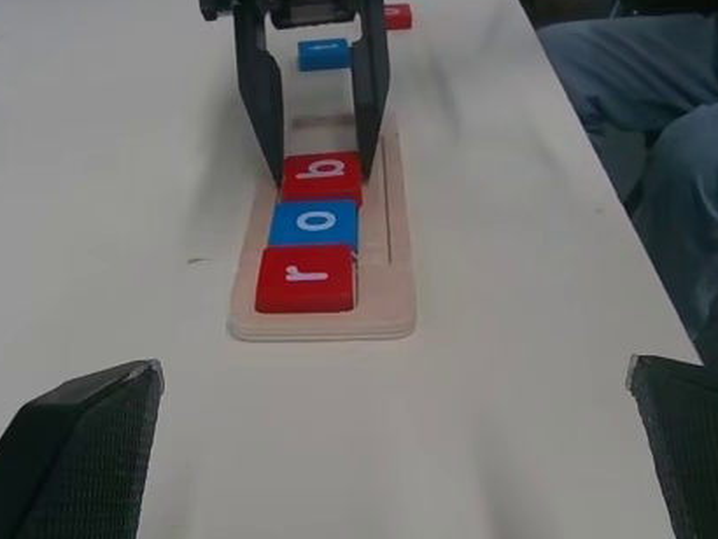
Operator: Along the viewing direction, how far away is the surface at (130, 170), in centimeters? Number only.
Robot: 32.4
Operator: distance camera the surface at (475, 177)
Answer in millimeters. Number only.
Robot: 305
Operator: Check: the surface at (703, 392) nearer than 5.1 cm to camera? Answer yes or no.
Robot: No
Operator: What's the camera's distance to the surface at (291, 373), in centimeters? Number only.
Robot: 20.8
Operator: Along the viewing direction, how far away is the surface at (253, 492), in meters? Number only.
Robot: 0.171
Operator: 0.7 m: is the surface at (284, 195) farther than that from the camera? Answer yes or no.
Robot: No
